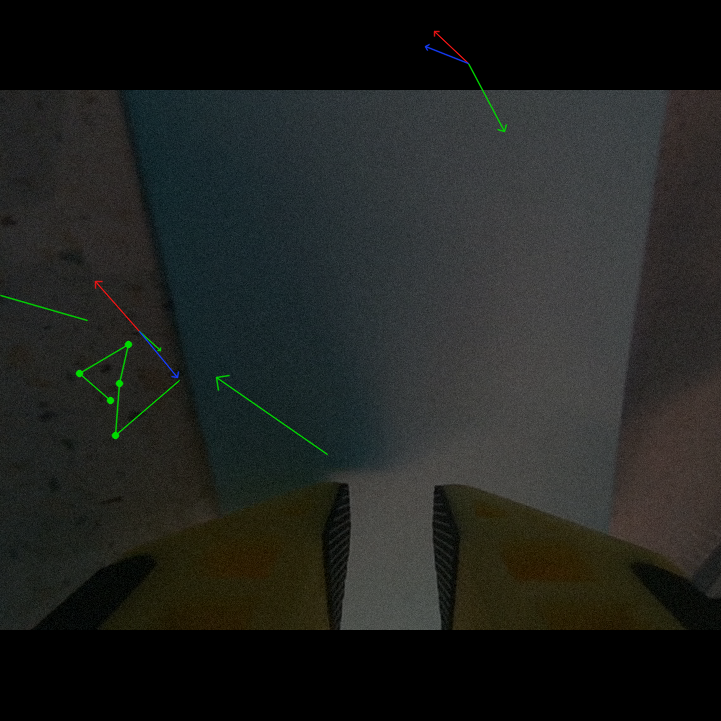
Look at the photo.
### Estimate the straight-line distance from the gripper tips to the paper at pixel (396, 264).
approximately 1.9 inches

